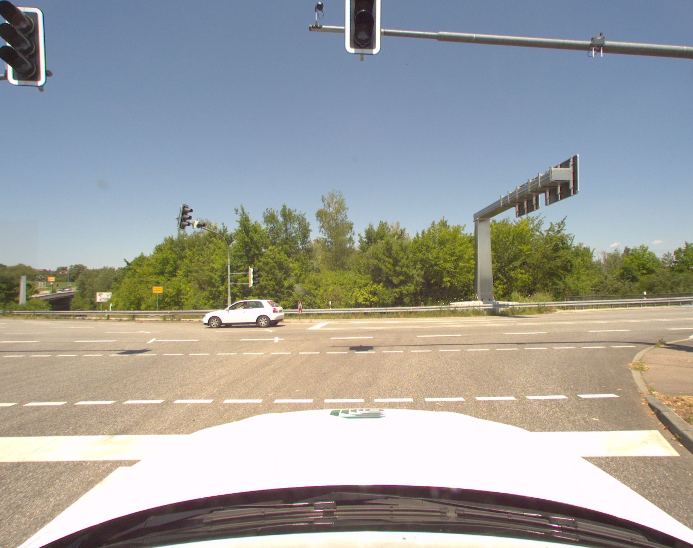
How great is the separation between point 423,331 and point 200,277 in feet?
94.1

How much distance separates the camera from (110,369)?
673cm

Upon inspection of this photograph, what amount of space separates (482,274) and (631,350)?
19.6 m

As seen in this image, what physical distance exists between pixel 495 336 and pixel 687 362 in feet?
15.8

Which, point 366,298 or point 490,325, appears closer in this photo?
point 490,325

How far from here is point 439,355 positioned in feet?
24.6

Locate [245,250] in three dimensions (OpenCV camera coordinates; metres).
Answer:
(-9.48, -2.15, 31.57)

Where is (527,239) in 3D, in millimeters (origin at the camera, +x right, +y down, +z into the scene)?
(18495, -3516, 33589)

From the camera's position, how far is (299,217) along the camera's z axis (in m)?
35.7

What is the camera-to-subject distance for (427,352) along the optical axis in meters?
7.76

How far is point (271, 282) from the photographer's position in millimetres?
29249

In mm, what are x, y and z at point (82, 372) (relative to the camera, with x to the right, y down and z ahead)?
(-5120, 1892, 6511)

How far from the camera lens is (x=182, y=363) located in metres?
7.28

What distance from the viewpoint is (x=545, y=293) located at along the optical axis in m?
30.6

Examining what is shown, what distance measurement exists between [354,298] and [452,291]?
29.3ft

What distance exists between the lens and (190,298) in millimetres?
36171

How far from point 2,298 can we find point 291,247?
38.9m

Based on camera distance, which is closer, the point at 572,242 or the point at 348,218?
the point at 572,242

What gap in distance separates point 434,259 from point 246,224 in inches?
685

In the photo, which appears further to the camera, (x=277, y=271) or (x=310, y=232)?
(x=310, y=232)

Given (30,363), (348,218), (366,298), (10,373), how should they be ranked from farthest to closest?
1. (348,218)
2. (366,298)
3. (30,363)
4. (10,373)

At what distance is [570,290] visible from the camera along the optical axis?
101 ft

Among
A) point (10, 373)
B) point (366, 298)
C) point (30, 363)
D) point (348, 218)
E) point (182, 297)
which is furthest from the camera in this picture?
point (348, 218)
